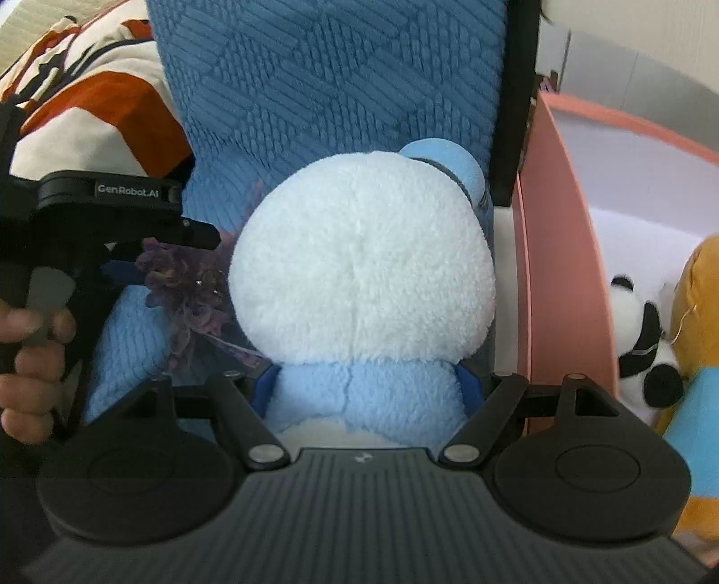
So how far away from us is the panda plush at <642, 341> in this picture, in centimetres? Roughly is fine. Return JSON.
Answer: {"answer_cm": 16}
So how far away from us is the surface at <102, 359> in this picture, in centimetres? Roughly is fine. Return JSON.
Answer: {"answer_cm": 26}
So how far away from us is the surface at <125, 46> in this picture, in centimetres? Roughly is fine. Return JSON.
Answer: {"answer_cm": 31}
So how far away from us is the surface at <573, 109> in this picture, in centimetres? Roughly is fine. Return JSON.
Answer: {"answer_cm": 22}
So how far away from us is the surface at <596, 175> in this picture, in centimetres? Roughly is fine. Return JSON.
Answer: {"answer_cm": 26}
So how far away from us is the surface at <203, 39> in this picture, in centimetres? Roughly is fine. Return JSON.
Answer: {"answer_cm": 24}
